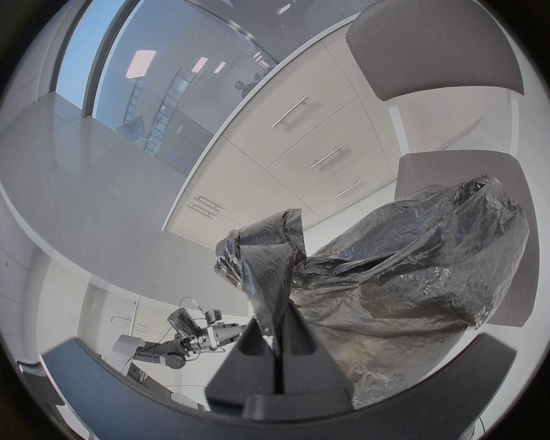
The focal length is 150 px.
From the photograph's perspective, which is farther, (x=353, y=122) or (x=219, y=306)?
(x=219, y=306)

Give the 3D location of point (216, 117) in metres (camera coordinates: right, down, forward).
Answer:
(-0.325, -0.586, 0.702)

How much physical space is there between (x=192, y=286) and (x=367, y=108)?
1.278m

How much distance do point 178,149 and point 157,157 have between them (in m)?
0.249

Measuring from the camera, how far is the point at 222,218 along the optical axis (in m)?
0.819

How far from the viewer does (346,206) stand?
0.832 metres

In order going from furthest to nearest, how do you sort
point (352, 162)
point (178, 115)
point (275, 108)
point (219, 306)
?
point (219, 306)
point (178, 115)
point (352, 162)
point (275, 108)

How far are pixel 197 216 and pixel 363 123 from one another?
0.917 m

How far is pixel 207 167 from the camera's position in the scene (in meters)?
0.570

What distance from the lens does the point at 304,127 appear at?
45.3 centimetres

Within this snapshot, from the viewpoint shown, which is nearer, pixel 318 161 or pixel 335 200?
pixel 318 161

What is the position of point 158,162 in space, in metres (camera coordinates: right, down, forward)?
(-0.993, -0.503, 1.026)

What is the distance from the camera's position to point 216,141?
1.590 ft

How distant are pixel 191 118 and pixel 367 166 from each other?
1.009 meters

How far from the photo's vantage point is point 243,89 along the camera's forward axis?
0.614m

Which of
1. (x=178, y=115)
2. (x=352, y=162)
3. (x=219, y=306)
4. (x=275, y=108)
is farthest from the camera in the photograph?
(x=219, y=306)

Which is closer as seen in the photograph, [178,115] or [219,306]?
[178,115]

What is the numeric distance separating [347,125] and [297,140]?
0.629 feet

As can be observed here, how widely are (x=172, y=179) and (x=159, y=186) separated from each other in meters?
0.156

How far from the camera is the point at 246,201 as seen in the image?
72.9 centimetres

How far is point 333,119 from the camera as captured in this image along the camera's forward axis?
42.6 cm

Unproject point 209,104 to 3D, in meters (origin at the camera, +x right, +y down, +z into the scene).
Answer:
(-0.355, -0.641, 0.648)

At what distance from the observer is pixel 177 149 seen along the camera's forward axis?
100.7 cm
